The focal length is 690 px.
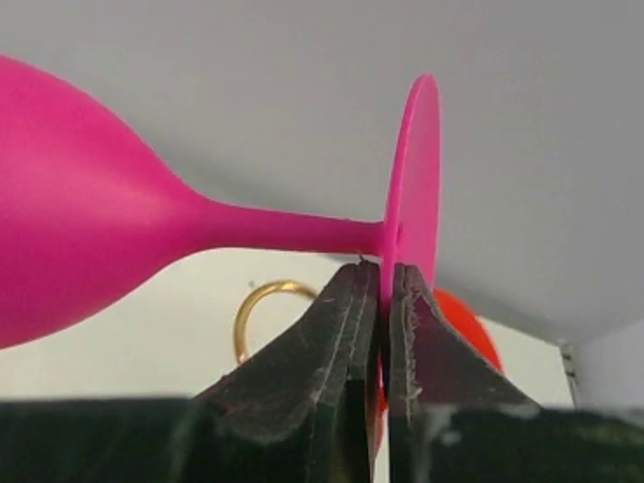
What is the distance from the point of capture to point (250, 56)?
0.60 meters

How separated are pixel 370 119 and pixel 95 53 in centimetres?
25.2

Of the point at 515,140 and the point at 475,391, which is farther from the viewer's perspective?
the point at 515,140

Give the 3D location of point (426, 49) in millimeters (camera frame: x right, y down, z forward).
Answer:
(92, -169, 587)

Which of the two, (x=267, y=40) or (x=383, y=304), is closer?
(x=383, y=304)

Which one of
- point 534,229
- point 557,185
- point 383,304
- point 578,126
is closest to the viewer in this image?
point 383,304

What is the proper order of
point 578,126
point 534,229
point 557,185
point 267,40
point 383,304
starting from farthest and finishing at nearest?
point 534,229, point 557,185, point 578,126, point 267,40, point 383,304

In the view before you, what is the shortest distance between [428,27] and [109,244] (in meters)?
0.48

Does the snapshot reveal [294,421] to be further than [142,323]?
No

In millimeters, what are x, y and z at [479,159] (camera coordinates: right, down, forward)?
(168, -87, 712)

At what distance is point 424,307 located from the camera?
11.0 centimetres

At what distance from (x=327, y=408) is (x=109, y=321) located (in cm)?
56.4

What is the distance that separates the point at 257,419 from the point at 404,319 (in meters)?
0.04

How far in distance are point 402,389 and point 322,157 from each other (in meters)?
0.64

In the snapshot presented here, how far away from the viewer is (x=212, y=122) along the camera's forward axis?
671 millimetres

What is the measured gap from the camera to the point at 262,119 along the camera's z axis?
667 mm

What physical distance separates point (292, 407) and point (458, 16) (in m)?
0.54

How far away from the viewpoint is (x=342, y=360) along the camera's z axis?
0.300 ft

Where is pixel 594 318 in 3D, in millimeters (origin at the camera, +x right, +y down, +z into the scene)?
(424, 121, 1030)

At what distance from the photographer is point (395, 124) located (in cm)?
66.8

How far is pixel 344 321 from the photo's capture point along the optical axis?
0.10 meters

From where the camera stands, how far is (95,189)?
0.443ft

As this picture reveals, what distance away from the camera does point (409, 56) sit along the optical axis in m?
0.59
